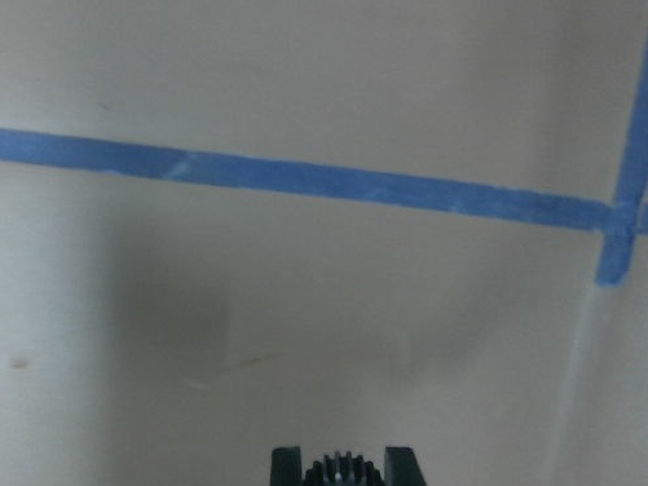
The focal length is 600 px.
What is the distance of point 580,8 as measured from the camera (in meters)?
0.181

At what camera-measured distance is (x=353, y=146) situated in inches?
7.35

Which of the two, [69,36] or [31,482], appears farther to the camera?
[31,482]

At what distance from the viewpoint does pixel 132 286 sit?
0.634ft

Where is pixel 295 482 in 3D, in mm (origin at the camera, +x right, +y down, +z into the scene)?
(-6, 53, 131)

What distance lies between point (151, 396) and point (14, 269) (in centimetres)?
6.2

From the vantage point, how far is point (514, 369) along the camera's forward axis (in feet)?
0.657

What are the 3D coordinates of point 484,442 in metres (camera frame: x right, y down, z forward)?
(0.055, 0.068, 0.205)

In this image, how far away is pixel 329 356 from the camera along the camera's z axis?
199mm

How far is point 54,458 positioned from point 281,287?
0.334 feet

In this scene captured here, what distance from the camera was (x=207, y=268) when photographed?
0.193m

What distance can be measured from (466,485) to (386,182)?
0.109 meters

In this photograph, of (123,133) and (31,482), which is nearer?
(123,133)

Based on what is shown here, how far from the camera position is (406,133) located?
186 mm

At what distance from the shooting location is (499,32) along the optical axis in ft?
0.596

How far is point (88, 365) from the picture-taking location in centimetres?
19.8

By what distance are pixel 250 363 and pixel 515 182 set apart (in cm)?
10.3

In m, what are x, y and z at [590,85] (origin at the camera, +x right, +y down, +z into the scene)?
(0.079, -0.047, 0.185)

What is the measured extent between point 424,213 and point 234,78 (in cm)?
7.2

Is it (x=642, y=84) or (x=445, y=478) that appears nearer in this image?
(x=642, y=84)

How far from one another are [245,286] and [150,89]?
67mm
